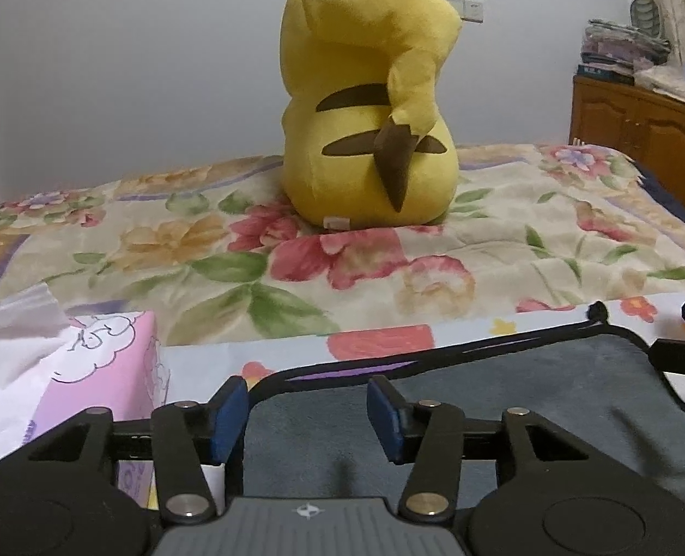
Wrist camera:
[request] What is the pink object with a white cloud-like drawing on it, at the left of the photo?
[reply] A tissue box
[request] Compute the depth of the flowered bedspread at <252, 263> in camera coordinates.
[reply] 42.6 cm
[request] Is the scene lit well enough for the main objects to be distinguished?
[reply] Yes, the lighting is adequate and the main objects are clearly distinguishable.
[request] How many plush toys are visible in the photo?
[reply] One
